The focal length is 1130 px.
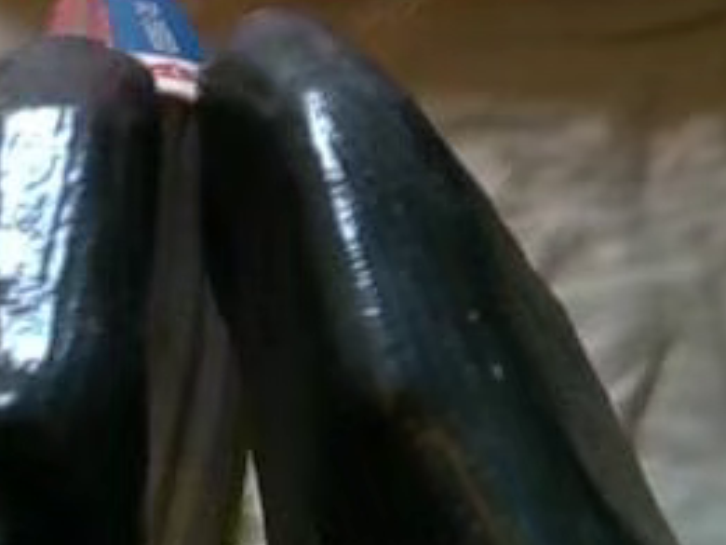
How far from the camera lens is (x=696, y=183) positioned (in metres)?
0.62

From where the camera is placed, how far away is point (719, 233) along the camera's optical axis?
60.1 centimetres

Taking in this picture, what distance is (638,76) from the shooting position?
2.208 feet

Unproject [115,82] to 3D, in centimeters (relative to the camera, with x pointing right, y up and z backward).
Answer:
(-1.6, 1.2, -7.3)

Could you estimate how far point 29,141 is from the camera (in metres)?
0.07

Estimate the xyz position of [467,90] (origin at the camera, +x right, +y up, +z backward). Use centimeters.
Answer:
(5.8, 10.5, -66.1)

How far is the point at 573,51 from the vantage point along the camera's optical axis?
684 mm

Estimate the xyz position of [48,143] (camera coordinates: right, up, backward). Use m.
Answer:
(-0.019, 0.008, -0.066)

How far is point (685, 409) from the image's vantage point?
0.53m

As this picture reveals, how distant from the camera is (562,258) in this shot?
23.01 inches

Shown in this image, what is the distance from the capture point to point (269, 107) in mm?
76

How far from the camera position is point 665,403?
0.53m
